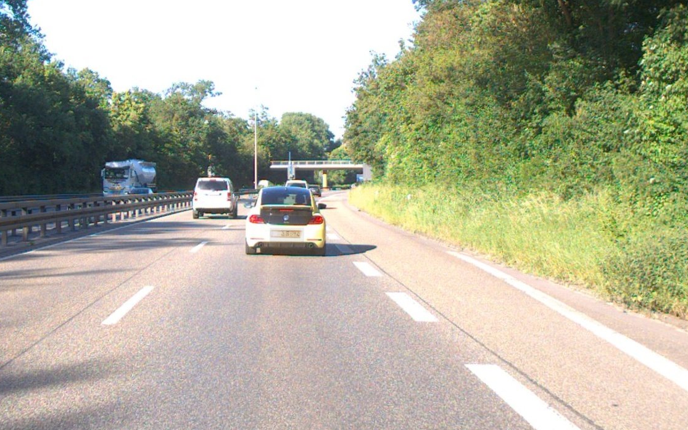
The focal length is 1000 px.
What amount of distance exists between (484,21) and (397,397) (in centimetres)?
3163

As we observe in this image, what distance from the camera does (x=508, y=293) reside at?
14.5 metres

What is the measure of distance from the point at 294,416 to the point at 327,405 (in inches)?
16.4

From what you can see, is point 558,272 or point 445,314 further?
point 558,272

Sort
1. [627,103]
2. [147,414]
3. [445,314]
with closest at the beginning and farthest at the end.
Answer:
1. [147,414]
2. [445,314]
3. [627,103]

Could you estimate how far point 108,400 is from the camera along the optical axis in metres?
6.98

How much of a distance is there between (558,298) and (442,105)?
33604 millimetres

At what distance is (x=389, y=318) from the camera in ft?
38.4

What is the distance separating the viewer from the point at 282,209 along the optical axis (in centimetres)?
2084

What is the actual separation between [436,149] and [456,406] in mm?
44941

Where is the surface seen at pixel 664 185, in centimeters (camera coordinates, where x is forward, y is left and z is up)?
(2275, -714, 64)

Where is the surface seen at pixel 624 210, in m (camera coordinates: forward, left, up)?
(23.99, -6.61, 0.11)

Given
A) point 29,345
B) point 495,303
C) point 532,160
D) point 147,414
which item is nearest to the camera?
point 147,414

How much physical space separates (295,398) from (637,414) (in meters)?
2.37

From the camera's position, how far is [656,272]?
12.8 metres

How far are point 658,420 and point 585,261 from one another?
9.10 metres

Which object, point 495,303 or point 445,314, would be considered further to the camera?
point 495,303

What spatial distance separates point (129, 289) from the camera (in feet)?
46.3

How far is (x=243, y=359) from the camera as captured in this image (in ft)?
28.6

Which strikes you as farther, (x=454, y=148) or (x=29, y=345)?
(x=454, y=148)

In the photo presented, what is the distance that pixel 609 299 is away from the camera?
14244mm

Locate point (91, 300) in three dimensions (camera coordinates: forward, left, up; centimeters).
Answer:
(1274, 326, -106)

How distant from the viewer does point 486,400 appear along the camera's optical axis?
739cm
